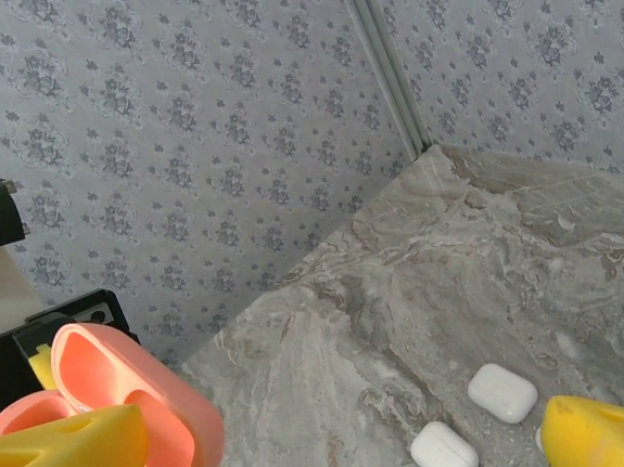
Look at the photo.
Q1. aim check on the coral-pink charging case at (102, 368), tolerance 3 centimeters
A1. Nope

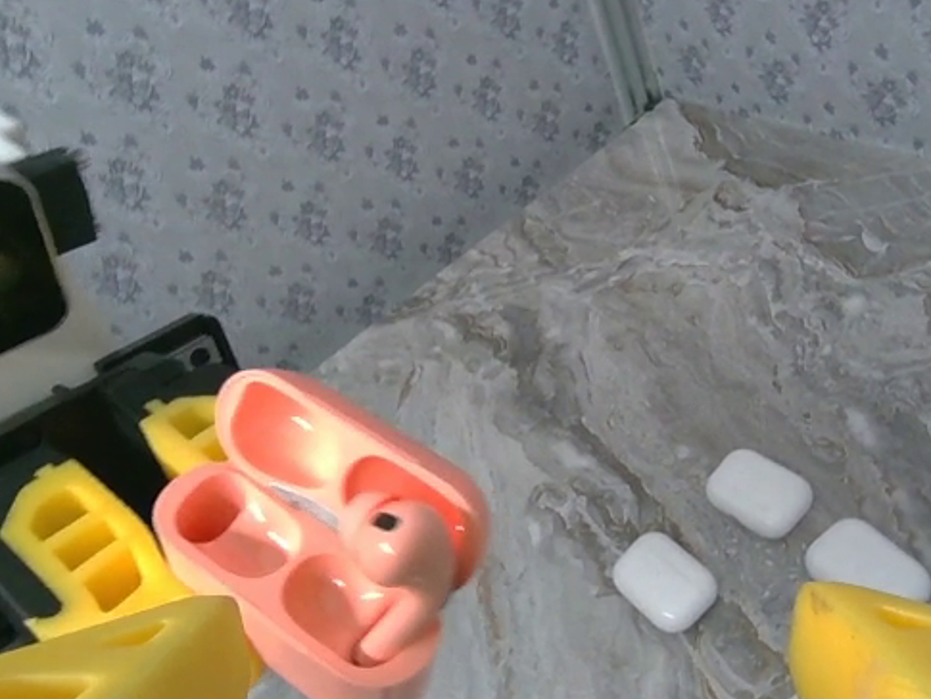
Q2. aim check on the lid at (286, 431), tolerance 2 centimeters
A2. Nope

